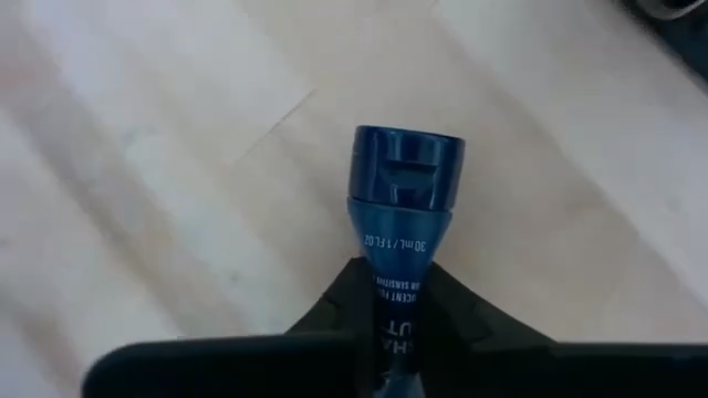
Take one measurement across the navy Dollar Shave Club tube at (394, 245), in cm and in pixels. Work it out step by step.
Actual span ≈ 5.1 cm
Edge pixels: (381, 342), (411, 130)
Span in pixels = √((411 - 381)² + (342 - 130)²) = 214 px
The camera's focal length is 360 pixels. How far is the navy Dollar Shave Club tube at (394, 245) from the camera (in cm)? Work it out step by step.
Distance = focal length · actual span / span in pixels = 360 · 5.1 / 214 = 8.6 cm
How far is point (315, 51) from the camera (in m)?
0.115
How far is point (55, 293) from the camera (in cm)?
12.6
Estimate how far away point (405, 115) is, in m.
0.112
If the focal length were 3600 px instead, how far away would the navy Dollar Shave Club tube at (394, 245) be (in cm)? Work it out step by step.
Distance = focal length · actual span / span in pixels = 3600 · 5.1 / 214 = 85.8 cm
